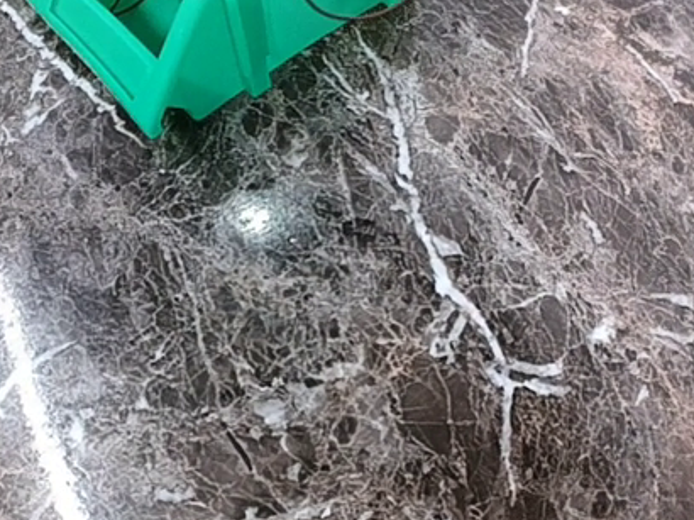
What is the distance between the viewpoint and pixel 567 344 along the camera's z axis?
0.725 feet

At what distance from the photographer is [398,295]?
0.749ft

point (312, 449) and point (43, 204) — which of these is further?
point (43, 204)

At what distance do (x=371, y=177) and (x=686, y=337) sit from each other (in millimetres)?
155

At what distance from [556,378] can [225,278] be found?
5.43 inches

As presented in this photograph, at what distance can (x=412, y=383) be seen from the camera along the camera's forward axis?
0.706 feet

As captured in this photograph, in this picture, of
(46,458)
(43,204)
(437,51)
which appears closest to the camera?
(46,458)

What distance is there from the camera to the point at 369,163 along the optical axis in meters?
0.252

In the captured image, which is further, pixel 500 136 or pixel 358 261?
pixel 500 136

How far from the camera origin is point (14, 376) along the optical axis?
21.4cm

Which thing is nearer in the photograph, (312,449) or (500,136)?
(312,449)

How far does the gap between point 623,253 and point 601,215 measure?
1.9 cm

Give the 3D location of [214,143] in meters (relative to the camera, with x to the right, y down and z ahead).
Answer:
(-0.060, -0.054, 0.256)

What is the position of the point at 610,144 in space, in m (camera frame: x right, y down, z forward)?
(0.127, -0.057, 0.258)

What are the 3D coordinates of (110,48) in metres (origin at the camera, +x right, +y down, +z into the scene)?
(-0.101, -0.095, 0.229)

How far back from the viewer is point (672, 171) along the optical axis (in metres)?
0.253

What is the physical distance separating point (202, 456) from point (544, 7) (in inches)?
11.21

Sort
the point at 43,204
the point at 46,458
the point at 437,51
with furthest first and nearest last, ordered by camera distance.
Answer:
the point at 437,51 > the point at 43,204 > the point at 46,458

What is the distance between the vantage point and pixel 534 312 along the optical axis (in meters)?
0.226

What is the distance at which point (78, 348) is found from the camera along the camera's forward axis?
219 millimetres

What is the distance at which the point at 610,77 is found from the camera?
0.901 feet

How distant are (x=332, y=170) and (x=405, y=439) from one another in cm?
11.7

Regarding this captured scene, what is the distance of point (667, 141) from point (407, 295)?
0.161 m
